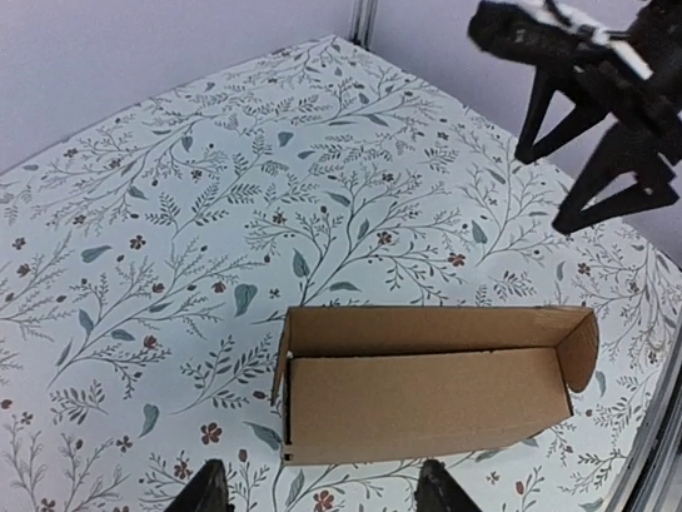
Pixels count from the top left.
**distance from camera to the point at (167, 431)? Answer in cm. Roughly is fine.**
~28 centimetres.

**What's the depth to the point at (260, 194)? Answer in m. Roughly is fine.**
~0.44 metres.

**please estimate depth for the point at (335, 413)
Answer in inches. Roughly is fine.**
~9 inches.

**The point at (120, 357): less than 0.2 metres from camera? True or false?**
False.

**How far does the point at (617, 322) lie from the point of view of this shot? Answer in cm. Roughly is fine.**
~40 centimetres.

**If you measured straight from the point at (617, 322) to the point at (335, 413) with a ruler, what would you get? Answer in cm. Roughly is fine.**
~35 centimetres.

